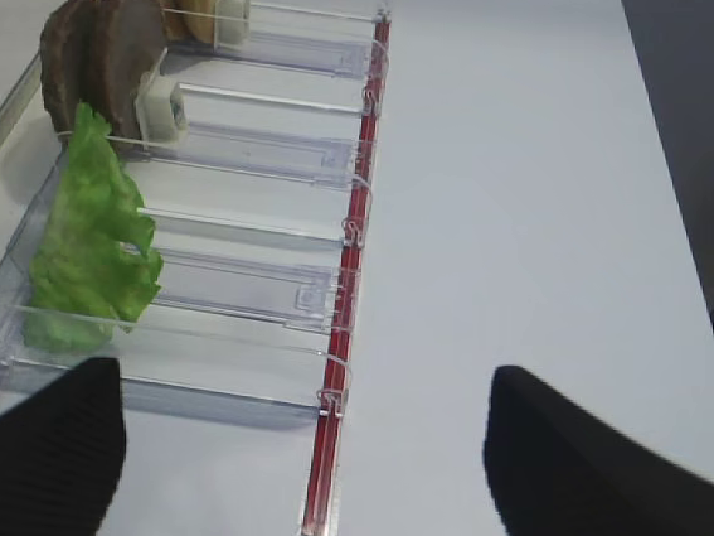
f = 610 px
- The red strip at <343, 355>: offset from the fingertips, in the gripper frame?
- 1.6 centimeters right, 9.1 centimeters down and 17.2 centimeters forward
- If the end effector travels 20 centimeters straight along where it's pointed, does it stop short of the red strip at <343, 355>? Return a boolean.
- False
